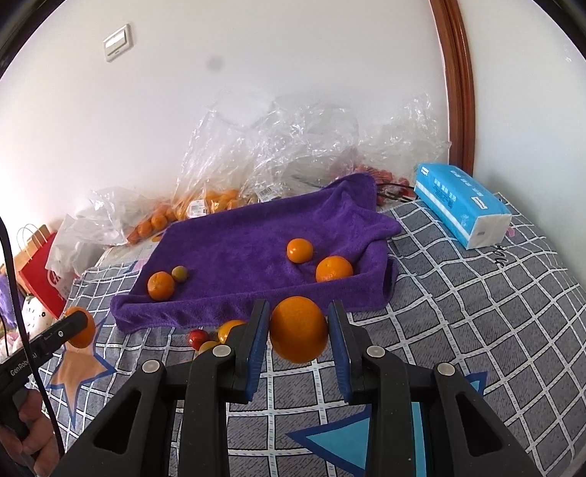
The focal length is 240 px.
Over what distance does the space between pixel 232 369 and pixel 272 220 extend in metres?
0.338

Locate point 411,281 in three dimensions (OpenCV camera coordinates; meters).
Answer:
(0.129, 0.046, 0.231)

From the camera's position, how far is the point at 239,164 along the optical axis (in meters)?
0.463

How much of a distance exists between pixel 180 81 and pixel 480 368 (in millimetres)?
688

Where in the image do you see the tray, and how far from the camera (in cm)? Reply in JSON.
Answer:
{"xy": [256, 235], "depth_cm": 38.0}

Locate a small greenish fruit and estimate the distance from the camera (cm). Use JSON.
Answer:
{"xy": [179, 273], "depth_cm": 31.0}

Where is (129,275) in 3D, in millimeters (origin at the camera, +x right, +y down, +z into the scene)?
(-313, 66, 369)

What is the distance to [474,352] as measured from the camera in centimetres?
14.4

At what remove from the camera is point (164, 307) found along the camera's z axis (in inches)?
9.35

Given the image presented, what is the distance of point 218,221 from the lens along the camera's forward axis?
0.403 meters

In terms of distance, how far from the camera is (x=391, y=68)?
403 mm

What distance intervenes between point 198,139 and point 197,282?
28.9 cm

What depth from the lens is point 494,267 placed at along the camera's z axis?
0.207 metres

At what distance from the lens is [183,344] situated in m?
0.232

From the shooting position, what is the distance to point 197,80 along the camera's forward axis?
0.413 meters

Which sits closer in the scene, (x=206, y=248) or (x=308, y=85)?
(x=206, y=248)

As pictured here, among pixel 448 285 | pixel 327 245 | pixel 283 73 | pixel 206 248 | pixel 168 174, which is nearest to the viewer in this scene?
pixel 448 285

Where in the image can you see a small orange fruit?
(227, 328)

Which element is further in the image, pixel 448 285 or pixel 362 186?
pixel 362 186

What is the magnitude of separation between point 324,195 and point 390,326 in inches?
9.68

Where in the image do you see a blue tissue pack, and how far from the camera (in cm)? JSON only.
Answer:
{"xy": [461, 206], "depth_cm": 24.6}
